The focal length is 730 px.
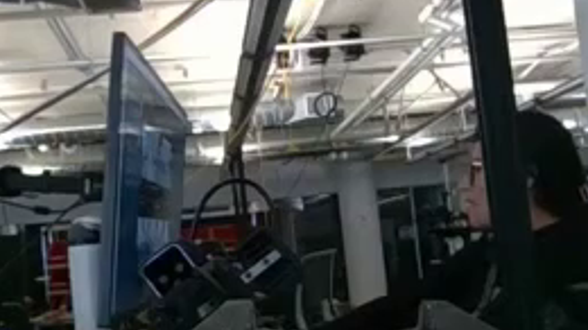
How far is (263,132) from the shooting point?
4.85m

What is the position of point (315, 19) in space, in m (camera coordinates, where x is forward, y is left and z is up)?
(4.400, -0.121, 0.859)

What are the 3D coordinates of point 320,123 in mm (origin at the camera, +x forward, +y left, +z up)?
(4874, -165, 271)

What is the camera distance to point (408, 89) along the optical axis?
491.3 centimetres

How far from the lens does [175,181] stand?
1.37 m

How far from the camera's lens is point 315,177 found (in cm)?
482.8

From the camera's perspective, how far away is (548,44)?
178.91 inches

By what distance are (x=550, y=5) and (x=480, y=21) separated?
379.6cm

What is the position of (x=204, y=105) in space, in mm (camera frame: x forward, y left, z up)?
(4615, 566, 372)

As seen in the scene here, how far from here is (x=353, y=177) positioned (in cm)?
487.1

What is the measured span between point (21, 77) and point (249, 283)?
4.54 meters

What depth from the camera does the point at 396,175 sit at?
491.2cm

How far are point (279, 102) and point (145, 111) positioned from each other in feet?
11.94

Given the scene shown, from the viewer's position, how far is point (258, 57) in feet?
11.24

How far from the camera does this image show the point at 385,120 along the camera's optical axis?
16.245 feet
